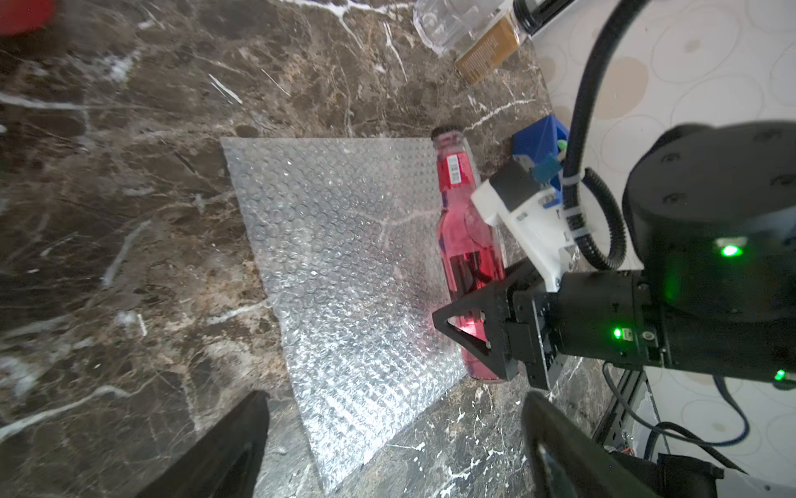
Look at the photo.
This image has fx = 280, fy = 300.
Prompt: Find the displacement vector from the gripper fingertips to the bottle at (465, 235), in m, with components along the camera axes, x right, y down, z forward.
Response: (0.059, -0.060, 0.135)

